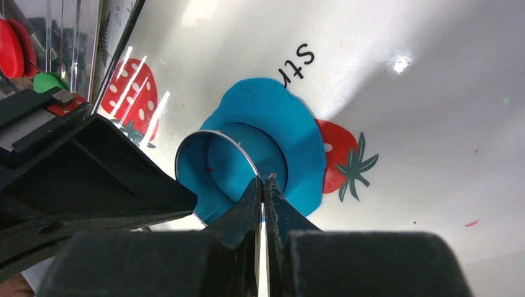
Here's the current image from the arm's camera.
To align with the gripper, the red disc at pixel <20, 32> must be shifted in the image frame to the right.
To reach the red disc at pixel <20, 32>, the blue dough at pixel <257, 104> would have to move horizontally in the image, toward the left.
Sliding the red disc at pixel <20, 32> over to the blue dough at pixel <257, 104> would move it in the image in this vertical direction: down.
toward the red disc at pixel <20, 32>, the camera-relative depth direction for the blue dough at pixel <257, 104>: farther
